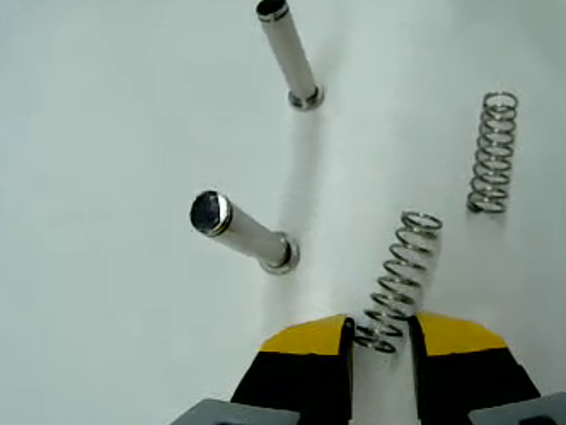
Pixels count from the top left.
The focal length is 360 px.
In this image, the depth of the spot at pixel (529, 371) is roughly 10.4 centimeters.
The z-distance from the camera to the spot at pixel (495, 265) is 11.9 centimeters.
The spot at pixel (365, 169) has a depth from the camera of 14.6 centimeters.
